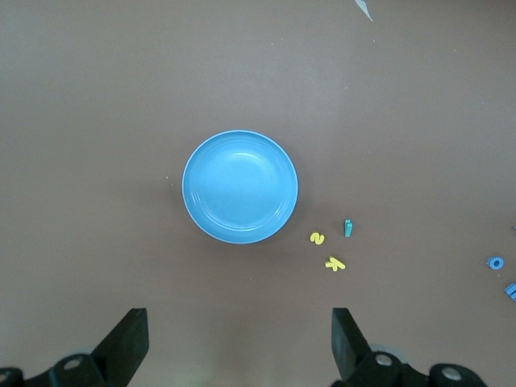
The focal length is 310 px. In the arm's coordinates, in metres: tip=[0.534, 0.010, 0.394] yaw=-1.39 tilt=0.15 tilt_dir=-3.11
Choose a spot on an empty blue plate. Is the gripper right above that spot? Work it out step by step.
Empty blue plate: at (239, 186)
Going straight down, the gripper lands at: (259, 179)
Gap right in the image ~ -0.036 m
Gap up in the image ~ -0.012 m
Image right, in the arm's axes = (cos(yaw), sin(yaw)) = (cos(-1.39), sin(-1.39)) = (0.180, -0.984)
Image up, in the arm's axes = (-sin(yaw), cos(yaw)) = (0.984, 0.180)
Move = gap right * image right + gap up * image up = -0.036 * (0.180, -0.984) + (-0.012) * (0.984, 0.180) = (-0.018, 0.033) m
Goal = tip + move = (0.534, 0.010) + (-0.018, 0.033) = (0.516, 0.043) m
Length of the move = sqrt((-0.018)**2 + 0.033**2) = 0.038 m
Lined up (within 0.02 m)? 0.038 >= 0.02, so no
